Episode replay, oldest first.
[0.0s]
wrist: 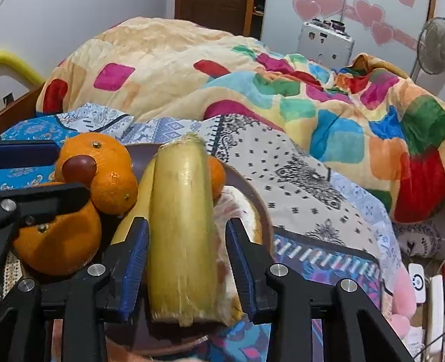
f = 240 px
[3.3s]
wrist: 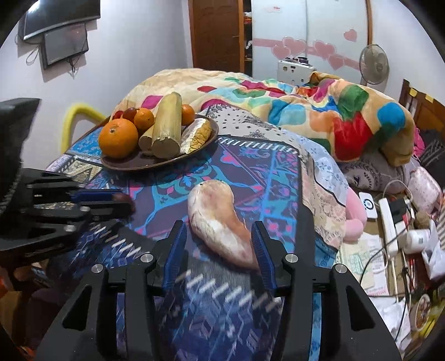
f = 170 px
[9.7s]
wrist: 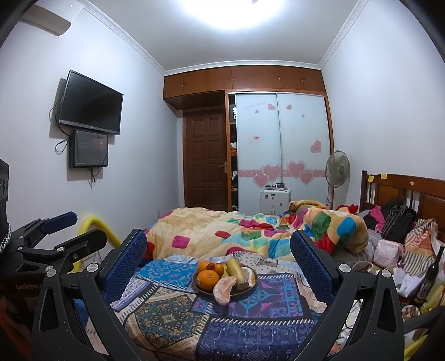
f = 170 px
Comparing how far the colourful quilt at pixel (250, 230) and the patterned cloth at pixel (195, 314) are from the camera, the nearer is the patterned cloth.
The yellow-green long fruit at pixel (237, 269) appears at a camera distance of 17.2 inches.
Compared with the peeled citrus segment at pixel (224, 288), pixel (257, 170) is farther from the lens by 76.8 inches.
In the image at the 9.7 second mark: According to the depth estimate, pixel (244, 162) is 92.8 inches from the camera.
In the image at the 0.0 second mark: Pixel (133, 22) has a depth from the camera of 24.0 inches.
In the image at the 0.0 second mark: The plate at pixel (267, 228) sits 7.0 inches from the camera.
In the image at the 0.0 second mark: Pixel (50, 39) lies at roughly 37.8 inches from the camera.
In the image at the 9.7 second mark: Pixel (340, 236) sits 24.0 inches from the camera.
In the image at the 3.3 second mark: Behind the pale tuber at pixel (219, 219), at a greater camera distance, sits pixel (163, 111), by 2.9 inches.
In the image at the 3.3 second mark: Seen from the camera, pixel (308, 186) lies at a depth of 7.7 inches.
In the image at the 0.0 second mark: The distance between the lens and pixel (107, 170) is 5.6 inches.
